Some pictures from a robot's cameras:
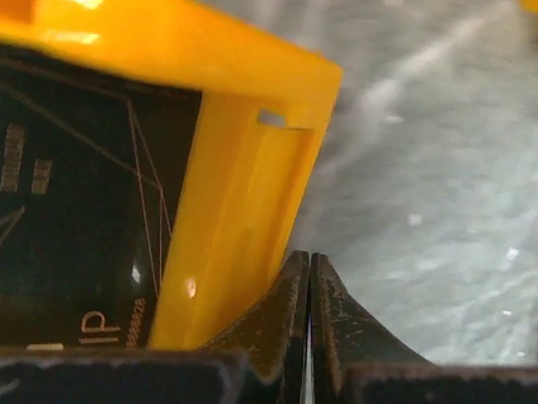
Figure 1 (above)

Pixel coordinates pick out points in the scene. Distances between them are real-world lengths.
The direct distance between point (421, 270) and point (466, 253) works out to 1.8 centimeters.
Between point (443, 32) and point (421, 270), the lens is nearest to point (443, 32).
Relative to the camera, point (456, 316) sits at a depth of 18.4 centimeters.
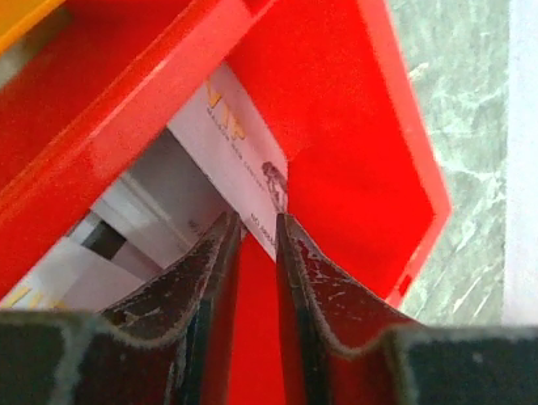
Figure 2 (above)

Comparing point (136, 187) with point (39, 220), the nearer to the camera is point (39, 220).
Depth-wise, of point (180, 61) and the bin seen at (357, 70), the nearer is point (180, 61).
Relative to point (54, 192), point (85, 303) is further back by 8.2 centimeters.
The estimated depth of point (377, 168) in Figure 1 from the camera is 15.5 centimeters.
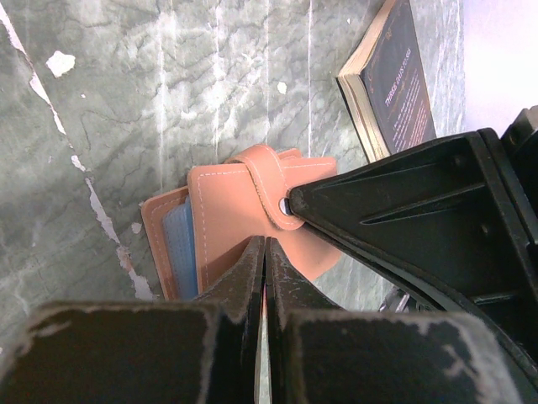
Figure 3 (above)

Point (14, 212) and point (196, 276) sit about 7.0 centimeters from each other.
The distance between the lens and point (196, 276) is 14.2 centimeters.
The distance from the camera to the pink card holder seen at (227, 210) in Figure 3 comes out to 13.7 centimeters.
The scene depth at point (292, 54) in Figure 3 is 19.0 centimeters.
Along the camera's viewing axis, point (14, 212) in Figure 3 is 9.7 centimeters out.
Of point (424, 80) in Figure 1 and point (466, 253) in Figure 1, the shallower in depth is point (424, 80) in Figure 1.
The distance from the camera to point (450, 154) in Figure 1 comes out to 15.9 centimeters.
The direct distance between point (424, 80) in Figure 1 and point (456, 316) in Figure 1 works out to 9.2 centimeters.
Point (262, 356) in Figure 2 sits 16.7 centimeters from the camera.
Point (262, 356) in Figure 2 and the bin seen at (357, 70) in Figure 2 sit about 9.4 centimeters from each other.
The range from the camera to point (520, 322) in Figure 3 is 11.0 centimeters.
